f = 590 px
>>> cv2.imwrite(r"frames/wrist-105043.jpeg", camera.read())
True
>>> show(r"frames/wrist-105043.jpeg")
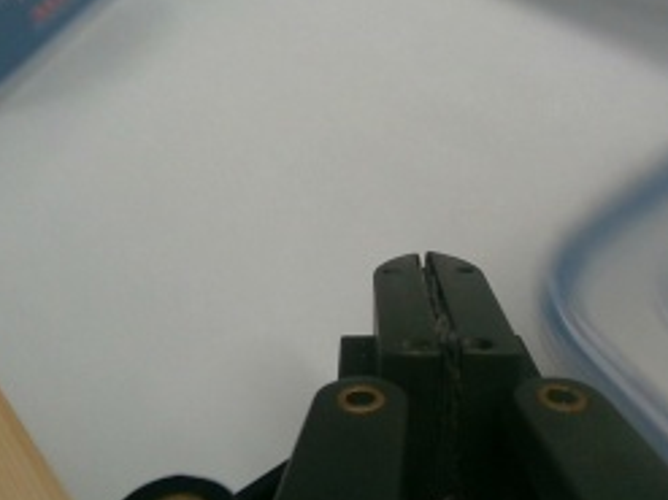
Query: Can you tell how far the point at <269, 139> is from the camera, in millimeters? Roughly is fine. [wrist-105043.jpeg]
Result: It's roughly 219 mm from the lens.
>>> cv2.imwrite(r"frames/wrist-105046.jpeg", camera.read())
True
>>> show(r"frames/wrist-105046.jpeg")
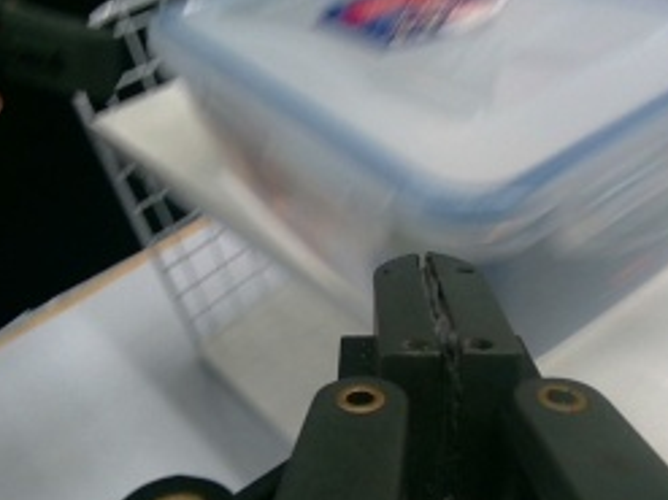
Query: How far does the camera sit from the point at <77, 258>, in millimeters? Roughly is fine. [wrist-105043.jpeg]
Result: 206 mm, roughly.
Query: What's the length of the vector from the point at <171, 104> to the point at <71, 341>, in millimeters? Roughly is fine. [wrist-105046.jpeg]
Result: Somewhere around 261 mm.
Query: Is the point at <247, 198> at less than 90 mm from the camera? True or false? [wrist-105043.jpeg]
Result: false
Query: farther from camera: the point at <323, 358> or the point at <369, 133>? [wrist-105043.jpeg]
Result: Looks like the point at <369, 133>.
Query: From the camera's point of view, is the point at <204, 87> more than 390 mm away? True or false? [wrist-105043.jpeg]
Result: false
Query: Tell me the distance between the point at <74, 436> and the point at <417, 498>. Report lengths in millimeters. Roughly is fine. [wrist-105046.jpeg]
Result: My estimate is 416 mm.
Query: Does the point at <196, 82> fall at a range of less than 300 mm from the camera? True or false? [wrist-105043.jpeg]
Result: true
